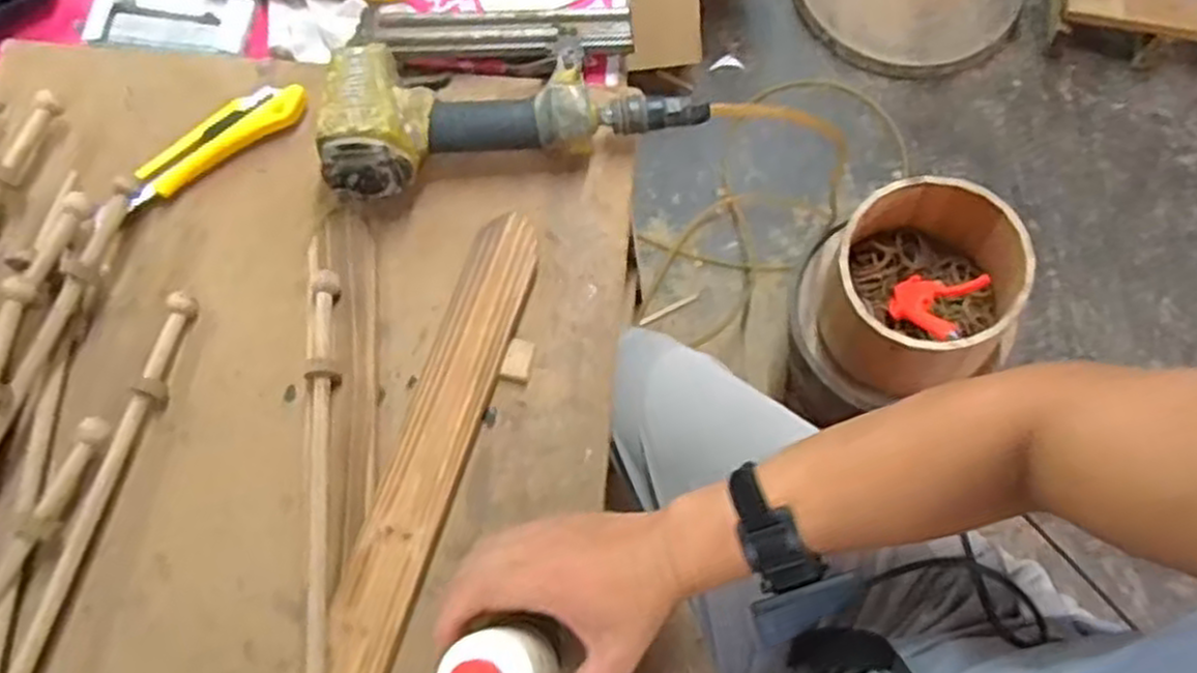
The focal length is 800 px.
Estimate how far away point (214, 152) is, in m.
0.594
